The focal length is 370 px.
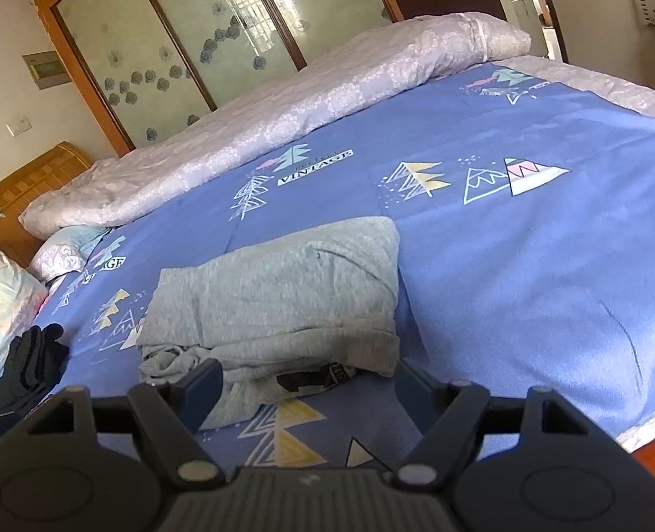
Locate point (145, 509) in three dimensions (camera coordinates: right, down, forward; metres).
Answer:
(-0.027, 0.037, 0.042)

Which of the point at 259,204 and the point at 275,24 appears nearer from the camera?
the point at 259,204

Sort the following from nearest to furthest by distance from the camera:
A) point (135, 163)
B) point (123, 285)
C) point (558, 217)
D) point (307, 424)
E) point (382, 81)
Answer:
point (307, 424)
point (558, 217)
point (123, 285)
point (382, 81)
point (135, 163)

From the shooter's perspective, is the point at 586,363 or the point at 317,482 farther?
the point at 586,363

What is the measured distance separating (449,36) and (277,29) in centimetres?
150.3

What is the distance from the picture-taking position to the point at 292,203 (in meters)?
0.65

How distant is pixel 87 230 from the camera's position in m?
1.11

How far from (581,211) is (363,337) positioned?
0.877 feet

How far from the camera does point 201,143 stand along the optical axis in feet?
4.16

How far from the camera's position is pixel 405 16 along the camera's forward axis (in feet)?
6.49

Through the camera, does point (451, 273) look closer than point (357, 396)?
No

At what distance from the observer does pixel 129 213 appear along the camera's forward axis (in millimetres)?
1097

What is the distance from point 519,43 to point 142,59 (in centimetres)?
217.0

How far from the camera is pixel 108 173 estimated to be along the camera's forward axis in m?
1.53

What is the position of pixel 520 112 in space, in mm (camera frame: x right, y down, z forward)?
(350, -279, 564)

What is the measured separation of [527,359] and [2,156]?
6.830 ft

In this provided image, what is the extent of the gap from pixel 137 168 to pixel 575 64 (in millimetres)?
2397

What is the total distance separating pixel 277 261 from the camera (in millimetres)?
317

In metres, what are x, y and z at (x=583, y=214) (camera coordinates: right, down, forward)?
(0.264, -0.056, 0.315)

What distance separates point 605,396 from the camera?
0.604 feet

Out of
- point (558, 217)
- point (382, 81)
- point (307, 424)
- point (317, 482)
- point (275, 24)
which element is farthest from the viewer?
point (275, 24)

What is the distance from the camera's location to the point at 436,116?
71.1 centimetres

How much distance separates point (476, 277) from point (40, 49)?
274.3cm
